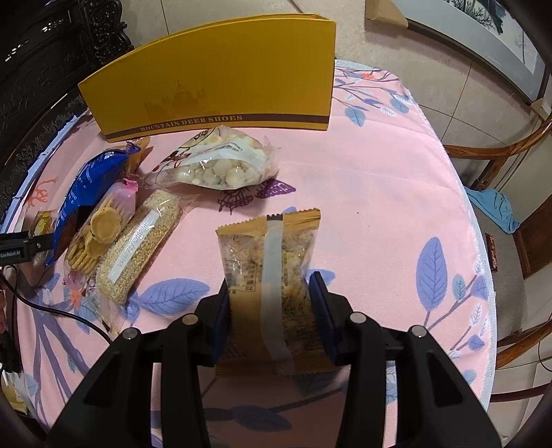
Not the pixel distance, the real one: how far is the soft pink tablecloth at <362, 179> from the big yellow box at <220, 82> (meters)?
Roughly 0.161 m.
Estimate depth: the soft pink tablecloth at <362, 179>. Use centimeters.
Approximately 16.8 cm.
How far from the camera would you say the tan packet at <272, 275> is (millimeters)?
It's roughly 103 mm from the lens.
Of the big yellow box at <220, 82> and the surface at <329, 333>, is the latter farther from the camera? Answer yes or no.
No.
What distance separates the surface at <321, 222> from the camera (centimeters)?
I'd say 14.9 cm.
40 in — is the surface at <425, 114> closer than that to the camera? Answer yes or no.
Yes.
